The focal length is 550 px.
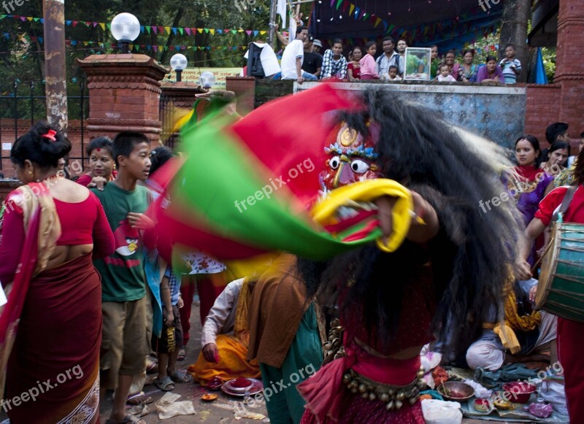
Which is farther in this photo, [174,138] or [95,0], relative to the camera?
[95,0]

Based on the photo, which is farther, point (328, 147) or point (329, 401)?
point (329, 401)

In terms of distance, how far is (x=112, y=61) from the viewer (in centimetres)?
621

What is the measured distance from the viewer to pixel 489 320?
207 centimetres

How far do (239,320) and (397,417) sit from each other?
8.89 ft

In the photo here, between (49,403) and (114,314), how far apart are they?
76 cm

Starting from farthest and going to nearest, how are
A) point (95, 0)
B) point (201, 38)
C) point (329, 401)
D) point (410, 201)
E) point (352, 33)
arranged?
point (201, 38) → point (95, 0) → point (352, 33) → point (329, 401) → point (410, 201)

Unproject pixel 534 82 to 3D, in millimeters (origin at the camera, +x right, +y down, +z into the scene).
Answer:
(4571, -2447, 10305)

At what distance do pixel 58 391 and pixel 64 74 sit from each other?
4.09m

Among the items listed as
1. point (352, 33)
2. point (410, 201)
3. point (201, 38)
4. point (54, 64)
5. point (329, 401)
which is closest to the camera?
point (410, 201)

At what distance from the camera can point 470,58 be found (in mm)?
10578

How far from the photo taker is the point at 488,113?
8.43 meters

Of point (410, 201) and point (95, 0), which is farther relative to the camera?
point (95, 0)

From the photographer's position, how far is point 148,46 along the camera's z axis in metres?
18.9

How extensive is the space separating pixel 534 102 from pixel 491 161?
745 cm

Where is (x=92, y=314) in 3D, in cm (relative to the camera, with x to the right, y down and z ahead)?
(-120, 62, 330)

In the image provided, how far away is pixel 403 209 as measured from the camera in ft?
4.50

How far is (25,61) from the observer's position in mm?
21250

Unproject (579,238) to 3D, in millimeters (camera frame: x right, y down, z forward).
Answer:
(1403, 128, 2672)

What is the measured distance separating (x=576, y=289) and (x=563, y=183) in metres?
2.63

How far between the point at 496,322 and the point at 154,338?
3437 mm

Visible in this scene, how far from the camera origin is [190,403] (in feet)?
15.2

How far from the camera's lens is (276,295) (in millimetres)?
2965
